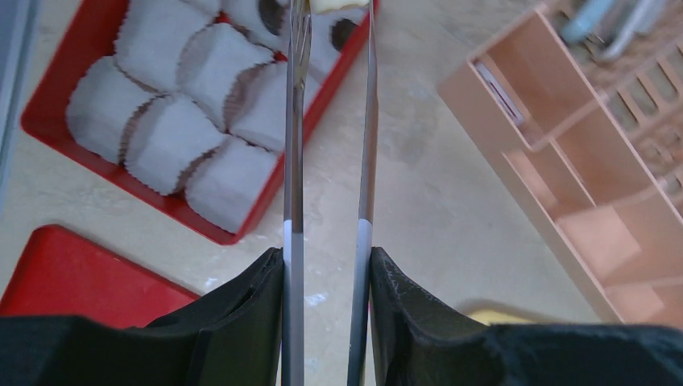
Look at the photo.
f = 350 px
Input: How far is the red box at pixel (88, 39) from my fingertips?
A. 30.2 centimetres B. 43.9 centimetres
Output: A
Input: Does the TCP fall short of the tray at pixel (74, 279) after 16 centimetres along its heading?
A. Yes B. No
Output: B
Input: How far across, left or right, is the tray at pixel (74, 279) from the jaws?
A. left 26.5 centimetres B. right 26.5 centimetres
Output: A
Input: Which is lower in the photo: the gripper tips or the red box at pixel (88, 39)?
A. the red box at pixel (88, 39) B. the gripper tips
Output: B
